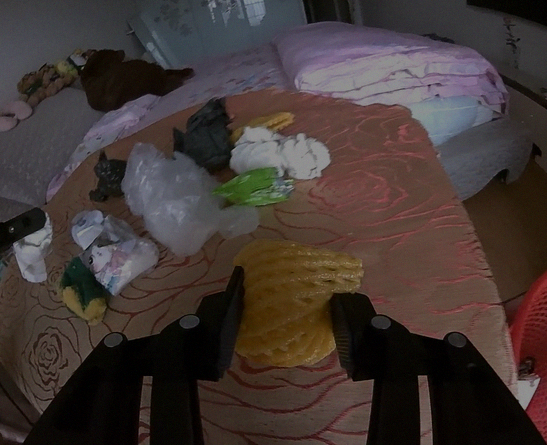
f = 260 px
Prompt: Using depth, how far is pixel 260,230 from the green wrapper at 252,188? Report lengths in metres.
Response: ~0.03 meters

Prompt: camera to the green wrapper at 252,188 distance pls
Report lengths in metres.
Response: ~0.19 meters

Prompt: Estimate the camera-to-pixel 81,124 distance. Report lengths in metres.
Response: ~1.07 meters

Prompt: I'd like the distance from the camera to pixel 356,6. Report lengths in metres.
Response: ~2.80 meters

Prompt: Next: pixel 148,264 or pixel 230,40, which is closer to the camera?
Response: pixel 148,264

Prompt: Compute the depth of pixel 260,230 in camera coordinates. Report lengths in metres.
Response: ~0.20 meters

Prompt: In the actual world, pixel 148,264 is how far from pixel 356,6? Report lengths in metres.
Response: ~4.45 meters

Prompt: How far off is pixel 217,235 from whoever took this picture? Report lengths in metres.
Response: ~0.21 meters

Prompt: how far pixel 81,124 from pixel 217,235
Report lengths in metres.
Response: ~1.44 meters

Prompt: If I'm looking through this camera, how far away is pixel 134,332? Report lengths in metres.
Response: ~0.16 meters

